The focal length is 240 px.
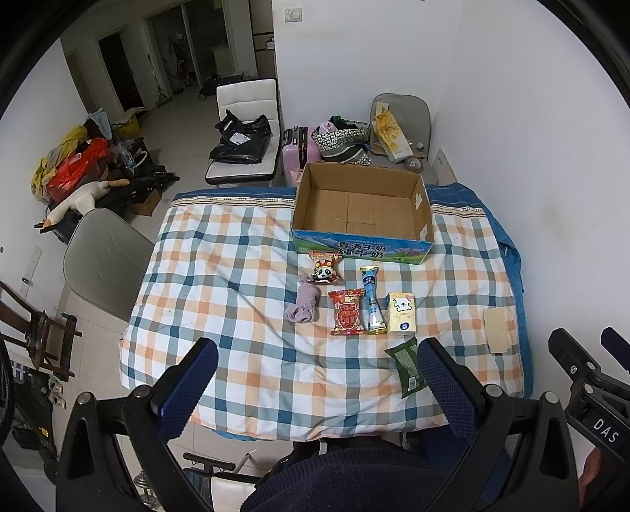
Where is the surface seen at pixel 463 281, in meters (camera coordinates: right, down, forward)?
(0.385, 0.036, 0.559)

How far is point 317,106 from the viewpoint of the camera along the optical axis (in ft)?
3.987

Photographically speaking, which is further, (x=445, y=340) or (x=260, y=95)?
(x=260, y=95)

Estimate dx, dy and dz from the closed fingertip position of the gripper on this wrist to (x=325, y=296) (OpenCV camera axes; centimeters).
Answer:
(1.5, 2.9, 41.6)

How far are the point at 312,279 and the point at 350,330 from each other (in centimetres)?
14.1

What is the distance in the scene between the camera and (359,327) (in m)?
0.491

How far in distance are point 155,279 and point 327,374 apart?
0.516 meters

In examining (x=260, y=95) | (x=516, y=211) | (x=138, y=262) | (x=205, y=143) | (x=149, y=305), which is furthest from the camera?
(x=205, y=143)

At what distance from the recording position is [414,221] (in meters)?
0.638

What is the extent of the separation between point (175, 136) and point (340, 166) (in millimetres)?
2758

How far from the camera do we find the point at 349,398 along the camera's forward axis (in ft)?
1.434

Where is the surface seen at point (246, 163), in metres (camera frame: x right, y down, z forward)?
(-0.402, -0.585, 1.221)

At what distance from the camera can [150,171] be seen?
1.548m

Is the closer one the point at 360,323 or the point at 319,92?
the point at 360,323

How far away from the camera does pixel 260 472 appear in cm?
87.0

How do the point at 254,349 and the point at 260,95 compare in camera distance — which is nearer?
the point at 254,349

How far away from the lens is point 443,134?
1075 millimetres

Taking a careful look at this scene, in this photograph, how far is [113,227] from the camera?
0.692 m

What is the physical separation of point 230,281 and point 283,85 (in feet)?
3.968

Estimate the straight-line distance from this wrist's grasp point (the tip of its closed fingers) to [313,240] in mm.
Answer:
419

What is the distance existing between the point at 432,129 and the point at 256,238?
130.8 cm

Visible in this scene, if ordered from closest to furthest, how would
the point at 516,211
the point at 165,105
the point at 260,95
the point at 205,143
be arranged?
the point at 516,211, the point at 260,95, the point at 205,143, the point at 165,105

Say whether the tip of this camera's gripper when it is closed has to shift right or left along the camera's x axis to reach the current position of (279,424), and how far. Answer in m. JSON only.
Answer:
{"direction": "left", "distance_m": 0.077}

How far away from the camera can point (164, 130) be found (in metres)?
2.388

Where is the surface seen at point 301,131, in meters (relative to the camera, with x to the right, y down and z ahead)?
(-0.100, -0.808, 1.272)

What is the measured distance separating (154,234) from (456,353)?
1.965 metres

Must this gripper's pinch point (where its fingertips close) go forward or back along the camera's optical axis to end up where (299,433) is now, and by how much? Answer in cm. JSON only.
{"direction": "forward", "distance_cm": 27.3}
